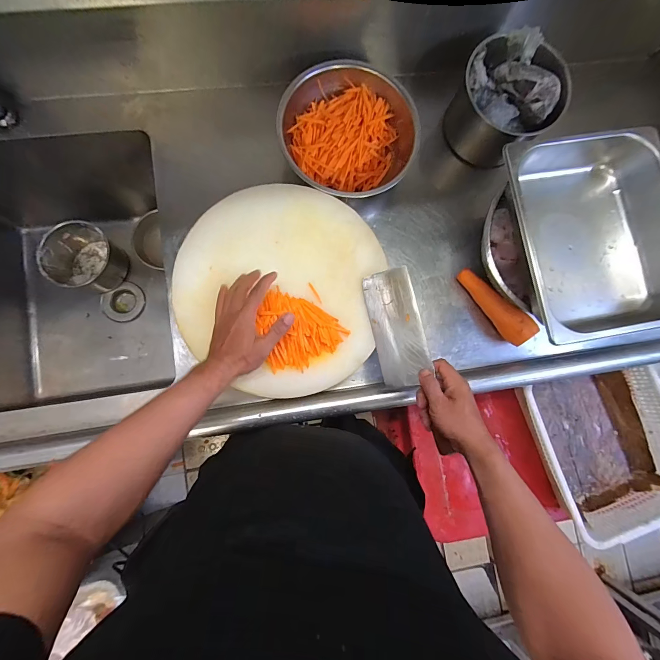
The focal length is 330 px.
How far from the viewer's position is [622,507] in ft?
2.663

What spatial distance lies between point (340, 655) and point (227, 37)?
2.831ft

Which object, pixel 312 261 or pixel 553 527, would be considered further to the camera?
pixel 312 261

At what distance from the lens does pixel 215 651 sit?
0.302 metres

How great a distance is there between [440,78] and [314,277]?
1.810 feet

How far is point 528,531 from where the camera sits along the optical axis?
38.4cm

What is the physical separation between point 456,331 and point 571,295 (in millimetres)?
191

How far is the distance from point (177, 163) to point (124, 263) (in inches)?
15.77

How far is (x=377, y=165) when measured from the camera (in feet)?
2.101

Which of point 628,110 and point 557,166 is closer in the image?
point 557,166

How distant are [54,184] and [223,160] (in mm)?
554

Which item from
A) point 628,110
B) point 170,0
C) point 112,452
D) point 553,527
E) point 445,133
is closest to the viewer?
point 112,452

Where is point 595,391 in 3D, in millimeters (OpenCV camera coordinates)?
(726, 167, 899)

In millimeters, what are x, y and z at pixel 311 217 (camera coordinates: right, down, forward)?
(-32, -194, 569)

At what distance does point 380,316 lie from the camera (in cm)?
55.0

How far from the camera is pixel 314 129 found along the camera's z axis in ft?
1.960

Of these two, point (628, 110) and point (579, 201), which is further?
point (628, 110)

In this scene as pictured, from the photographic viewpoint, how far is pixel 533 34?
0.558 meters

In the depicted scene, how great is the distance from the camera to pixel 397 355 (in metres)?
0.541

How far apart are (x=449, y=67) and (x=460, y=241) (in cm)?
38.2

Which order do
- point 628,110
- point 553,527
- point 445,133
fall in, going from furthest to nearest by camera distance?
1. point 628,110
2. point 445,133
3. point 553,527

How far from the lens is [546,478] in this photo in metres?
0.862

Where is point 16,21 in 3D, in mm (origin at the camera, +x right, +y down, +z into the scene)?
(-485, -478, 509)
